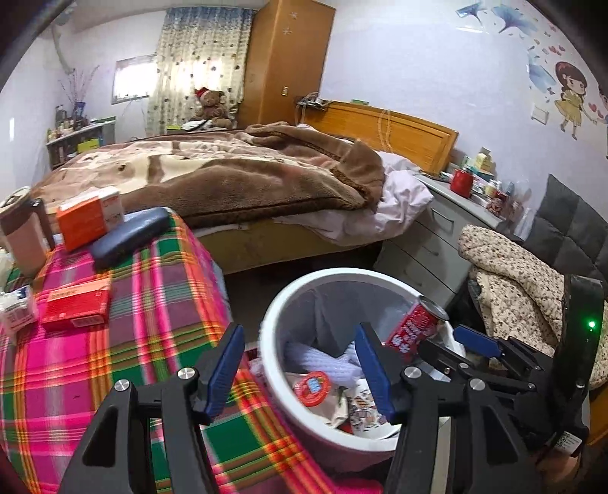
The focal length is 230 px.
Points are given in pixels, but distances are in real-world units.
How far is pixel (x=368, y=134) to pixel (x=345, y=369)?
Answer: Straight line: 1.461 m.
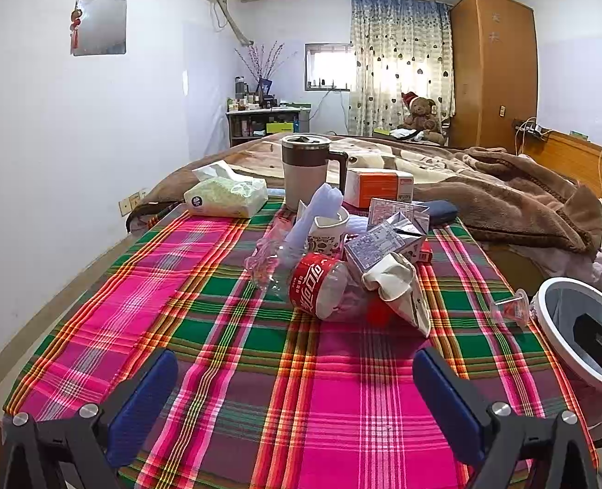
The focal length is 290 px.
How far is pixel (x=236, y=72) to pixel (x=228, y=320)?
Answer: Straight line: 2.897 m.
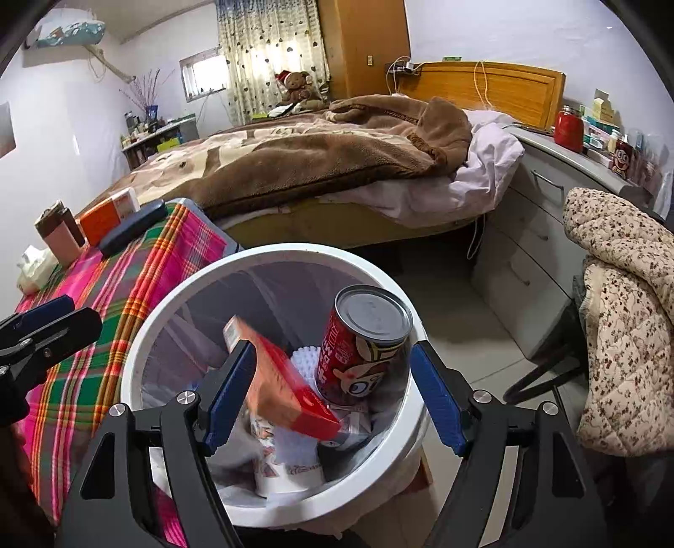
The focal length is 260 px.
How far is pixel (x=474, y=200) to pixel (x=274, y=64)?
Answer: Straight line: 2.508 m.
